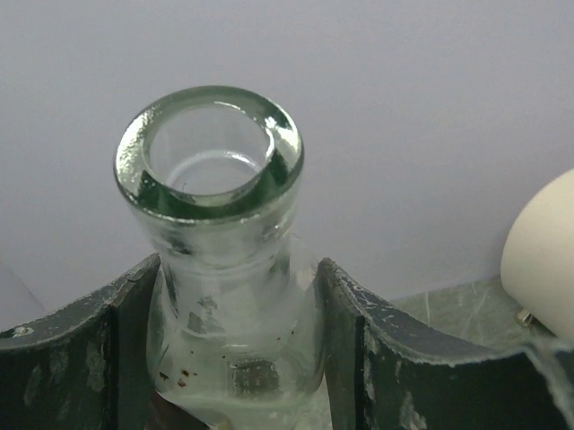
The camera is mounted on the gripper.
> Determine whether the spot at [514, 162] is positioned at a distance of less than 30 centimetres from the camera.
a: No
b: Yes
a
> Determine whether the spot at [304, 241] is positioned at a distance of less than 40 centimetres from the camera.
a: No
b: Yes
a
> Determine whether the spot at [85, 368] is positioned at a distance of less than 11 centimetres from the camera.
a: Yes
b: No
a
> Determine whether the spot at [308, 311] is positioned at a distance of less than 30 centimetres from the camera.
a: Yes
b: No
a
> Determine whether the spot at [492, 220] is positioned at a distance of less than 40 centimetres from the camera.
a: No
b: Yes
a
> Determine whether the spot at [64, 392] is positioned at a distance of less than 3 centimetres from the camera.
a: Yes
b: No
b
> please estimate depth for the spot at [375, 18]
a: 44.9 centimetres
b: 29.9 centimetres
a
